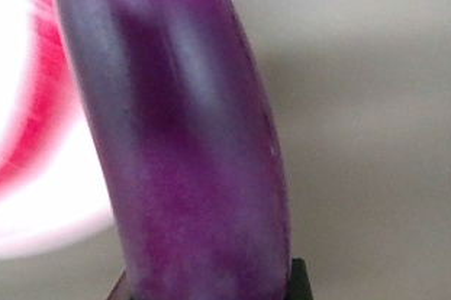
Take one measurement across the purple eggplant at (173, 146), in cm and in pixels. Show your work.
True span ≈ 3.5 cm
Opposite edges: (100, 163), (273, 125)
Apparent span = √((273 − 100)² + (163 − 125)²) = 177 px
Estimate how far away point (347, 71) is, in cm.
25.0
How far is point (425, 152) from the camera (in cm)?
25.6
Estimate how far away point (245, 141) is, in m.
0.108
